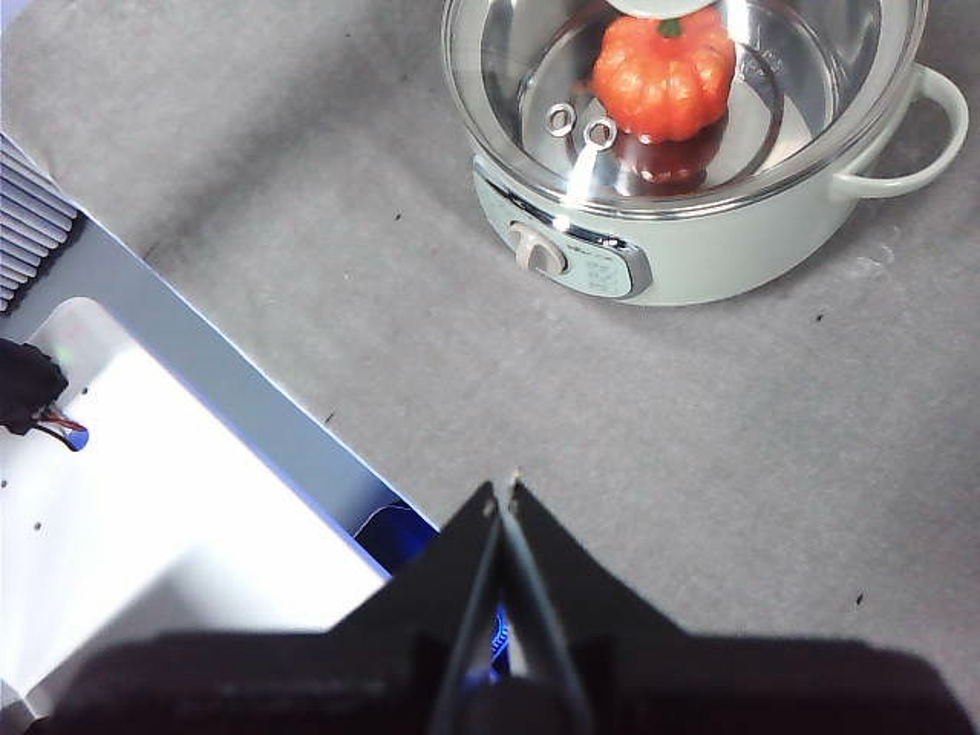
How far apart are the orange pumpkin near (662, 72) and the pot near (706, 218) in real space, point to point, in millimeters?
109 mm
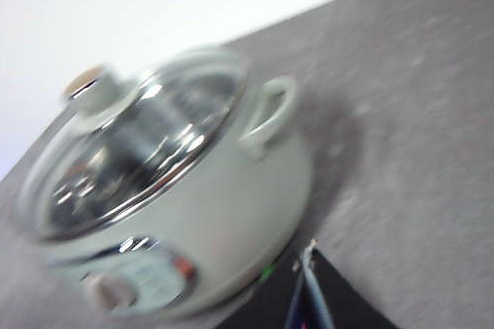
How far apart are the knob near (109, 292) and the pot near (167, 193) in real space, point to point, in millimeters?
92 mm
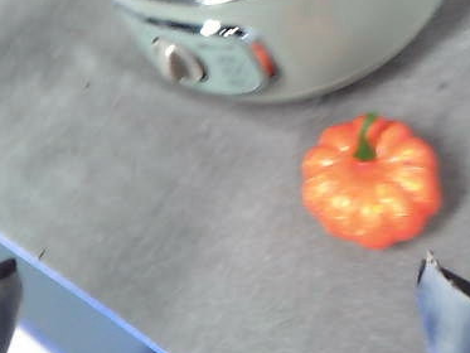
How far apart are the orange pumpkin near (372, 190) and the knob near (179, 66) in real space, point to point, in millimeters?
145 mm
